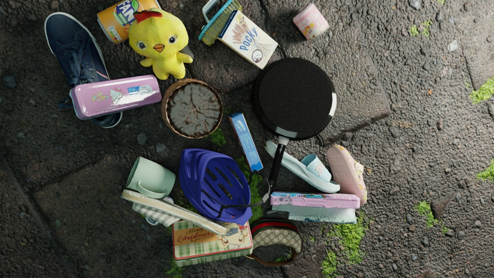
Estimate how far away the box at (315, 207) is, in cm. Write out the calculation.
Edges: (270, 202), (359, 207)
Actual size ~ 23.9 cm
Size in pixels = sqrt((359 - 270)**2 + (207 - 202)**2) = 89 px
Focal length ~ 350 px
Depth = focal length * actual size / size in pixels = 350 * 23.9 / 89 = 94.0 cm
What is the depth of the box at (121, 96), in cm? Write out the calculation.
Edges: (73, 104), (158, 84)
Actual size ~ 20.7 cm
Size in pixels = sqrt((158 - 73)**2 + (104 - 84)**2) = 87 px
Depth = focal length * actual size / size in pixels = 350 * 20.7 / 87 = 83.3 cm
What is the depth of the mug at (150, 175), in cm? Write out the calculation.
Edges: (131, 170), (172, 188)
Actual size ~ 11.3 cm
Size in pixels = sqrt((172 - 131)**2 + (188 - 170)**2) = 45 px
Depth = focal length * actual size / size in pixels = 350 * 11.3 / 45 = 87.9 cm
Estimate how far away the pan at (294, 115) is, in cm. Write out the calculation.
Edges: (272, 62), (272, 187)
Actual size ~ 32.3 cm
Size in pixels = 187 - 62 = 125 px
Depth = focal length * actual size / size in pixels = 350 * 32.3 / 125 = 90.4 cm
